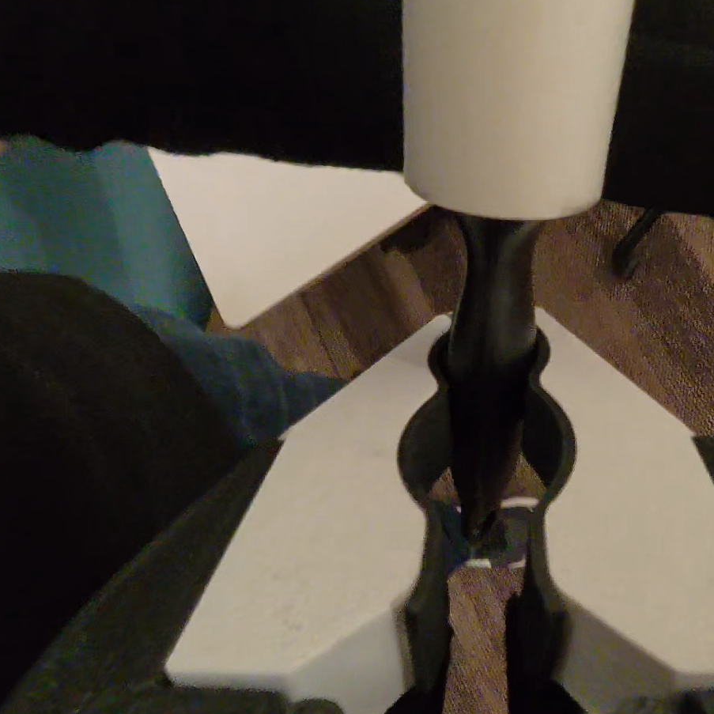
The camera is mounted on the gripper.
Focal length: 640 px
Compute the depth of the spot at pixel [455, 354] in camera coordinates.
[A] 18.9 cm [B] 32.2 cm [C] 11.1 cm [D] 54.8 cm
C
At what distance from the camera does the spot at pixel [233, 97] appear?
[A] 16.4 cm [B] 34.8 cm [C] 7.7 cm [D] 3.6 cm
A
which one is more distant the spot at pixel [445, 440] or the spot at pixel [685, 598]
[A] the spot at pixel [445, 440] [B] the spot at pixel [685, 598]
A
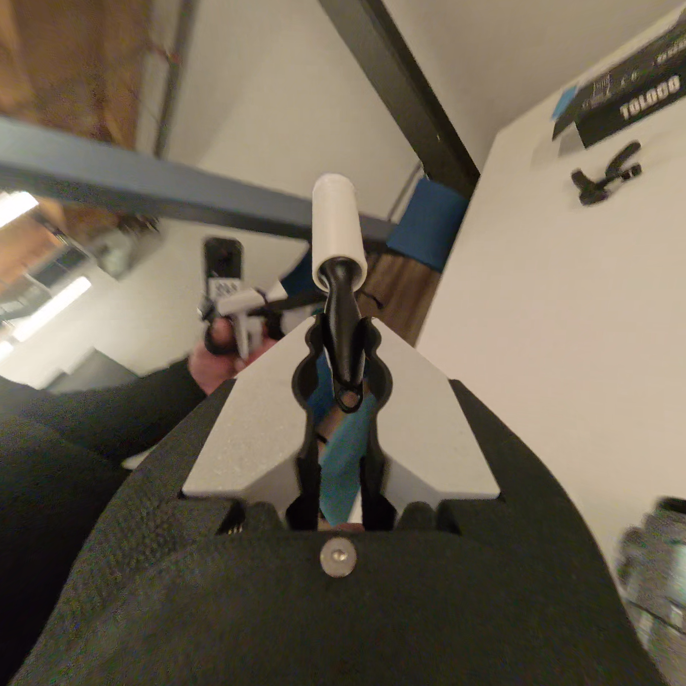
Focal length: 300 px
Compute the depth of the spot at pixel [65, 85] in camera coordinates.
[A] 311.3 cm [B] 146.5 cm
A
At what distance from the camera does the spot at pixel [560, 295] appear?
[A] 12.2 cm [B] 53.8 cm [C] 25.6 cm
B
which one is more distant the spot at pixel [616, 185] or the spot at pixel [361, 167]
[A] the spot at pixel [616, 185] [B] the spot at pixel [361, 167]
B
